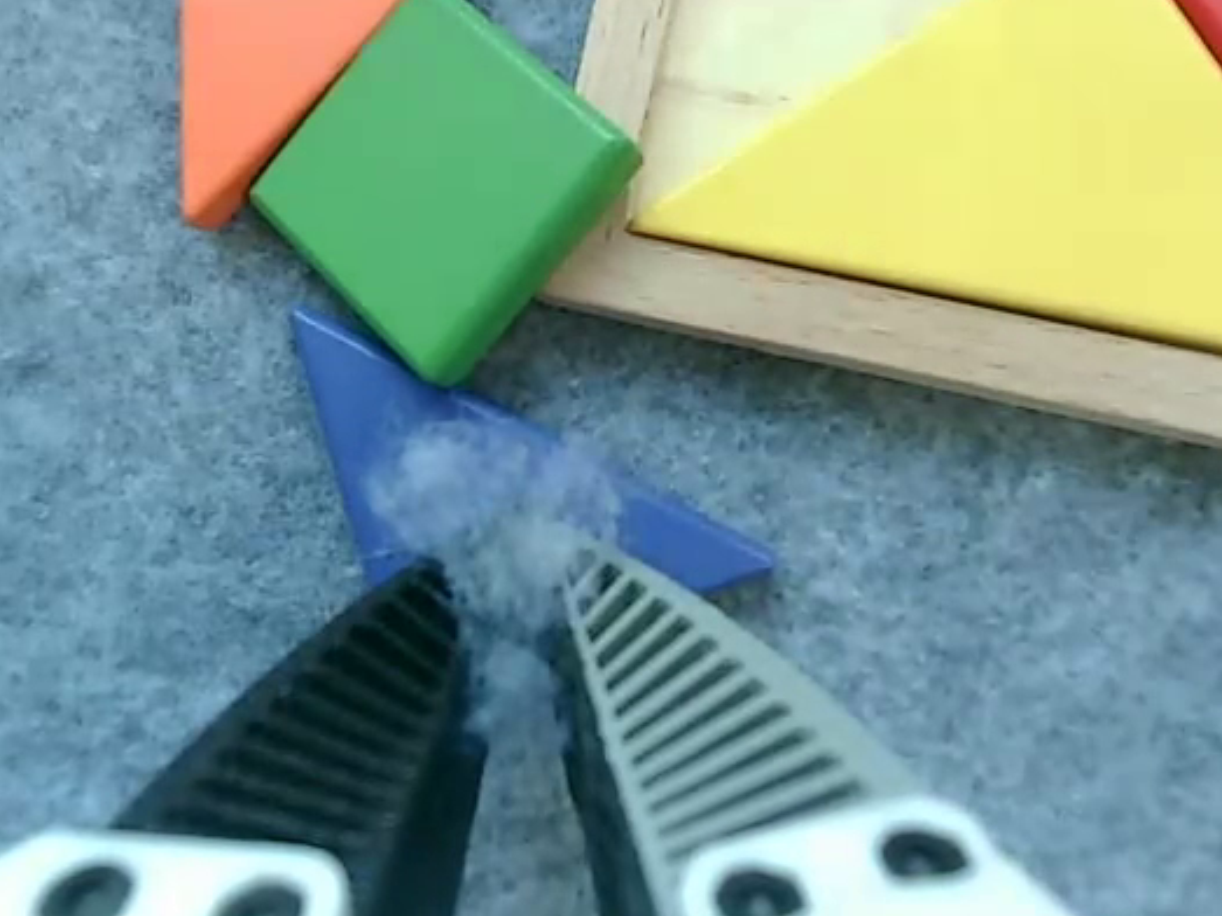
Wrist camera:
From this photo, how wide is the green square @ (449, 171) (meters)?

0.035 m.

